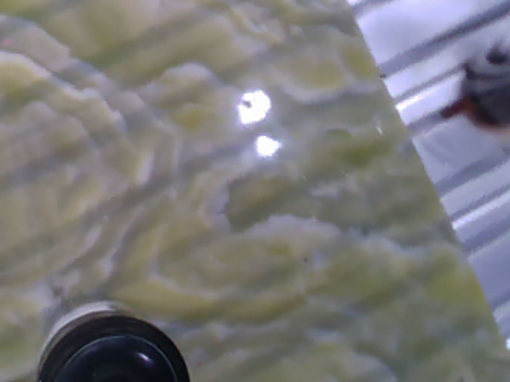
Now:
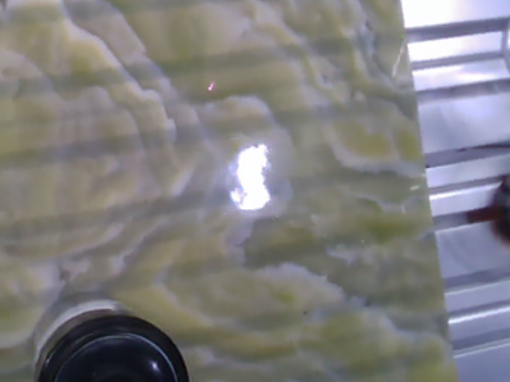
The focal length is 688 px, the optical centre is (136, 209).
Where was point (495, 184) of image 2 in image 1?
[459, 73]
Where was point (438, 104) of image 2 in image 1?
[378, 11]
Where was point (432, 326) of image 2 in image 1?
[438, 235]
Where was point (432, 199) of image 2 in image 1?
[400, 108]
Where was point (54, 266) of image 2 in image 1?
[45, 286]
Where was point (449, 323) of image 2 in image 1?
[454, 226]
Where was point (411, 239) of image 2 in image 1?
[390, 154]
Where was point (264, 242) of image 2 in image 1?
[245, 201]
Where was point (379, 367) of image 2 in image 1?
[395, 289]
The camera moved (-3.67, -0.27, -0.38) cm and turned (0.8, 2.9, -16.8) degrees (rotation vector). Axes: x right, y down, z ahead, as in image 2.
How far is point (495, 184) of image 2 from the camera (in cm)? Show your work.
Same point in image 1: (459, 73)
Lens distortion: small
With the camera's turn undone = (459, 73) rotated by (-0.8, -2.9, 16.8) degrees = (441, 177)
Disparity in x = 441 - 495 = -54 px
Pixels from centre = 441 - 136 = 305 px
Depth = (focal length · move right - pixels from centre · move ahead) / disparity = (688 · (-3.67) - 305 · (-0.38)) / (-54) = (-2524.96 - (-115.9)) / (-54) = -2409.06 / (-54) = 44.6 cm
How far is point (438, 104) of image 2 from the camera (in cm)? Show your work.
Same point in image 1: (378, 11)
Lens distortion: small
With the camera's turn undone = (378, 11) rotated by (-0.8, -2.9, 16.8) degrees = (383, 96)
Disparity in x = 383 - 438 = -55 px
Pixels from centre = 383 - 136 = 247 px
Depth = (focal length · move right - pixels from centre · move ahead) / disparity = (688 · (-3.67) - 247 · (-0.38)) / (-55) = (-2524.96 - (-93.86)) / (-55) = -2431.1 / (-55) = 44.2 cm
